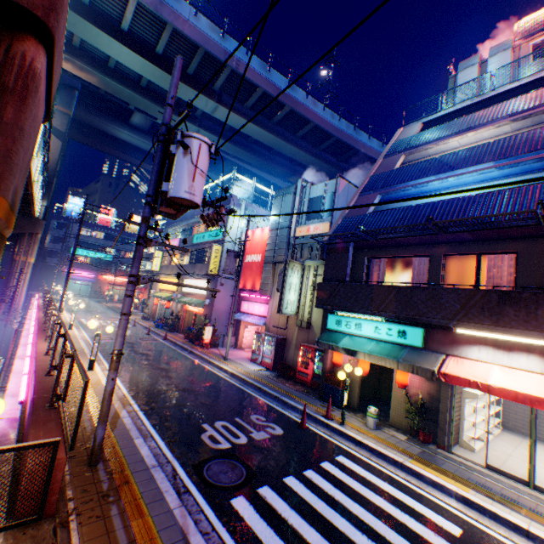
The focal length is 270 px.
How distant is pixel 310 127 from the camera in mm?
30906

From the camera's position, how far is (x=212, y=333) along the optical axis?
70.2 ft

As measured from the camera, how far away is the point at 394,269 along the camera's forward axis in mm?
12031

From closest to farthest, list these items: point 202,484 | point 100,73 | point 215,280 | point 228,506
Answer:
point 228,506 < point 202,484 < point 215,280 < point 100,73

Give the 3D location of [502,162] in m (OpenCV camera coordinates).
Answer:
(8.56, -4.05, 10.09)

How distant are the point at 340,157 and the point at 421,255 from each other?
29294 mm

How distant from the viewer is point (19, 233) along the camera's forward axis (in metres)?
28.4

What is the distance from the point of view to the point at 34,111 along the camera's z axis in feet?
16.6

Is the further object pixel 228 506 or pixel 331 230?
pixel 331 230

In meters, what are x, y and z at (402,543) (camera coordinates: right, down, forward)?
(2.56, 5.34, 5.34)

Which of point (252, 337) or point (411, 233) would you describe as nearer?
point (411, 233)

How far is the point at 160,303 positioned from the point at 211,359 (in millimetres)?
18003

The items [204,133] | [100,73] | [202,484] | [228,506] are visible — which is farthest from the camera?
[204,133]

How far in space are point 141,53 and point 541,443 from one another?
3618 centimetres

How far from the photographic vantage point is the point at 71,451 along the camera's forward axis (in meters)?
6.27

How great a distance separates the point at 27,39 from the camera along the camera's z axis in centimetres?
450

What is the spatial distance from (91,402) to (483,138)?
20.1 meters

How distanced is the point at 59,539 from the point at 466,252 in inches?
494

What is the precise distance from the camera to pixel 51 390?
6.98 metres

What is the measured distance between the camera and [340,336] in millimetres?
12469

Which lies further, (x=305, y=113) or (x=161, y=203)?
(x=305, y=113)

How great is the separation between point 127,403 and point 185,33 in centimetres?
2710

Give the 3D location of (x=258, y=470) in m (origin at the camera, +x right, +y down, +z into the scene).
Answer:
(-0.34, 5.10, 6.98)
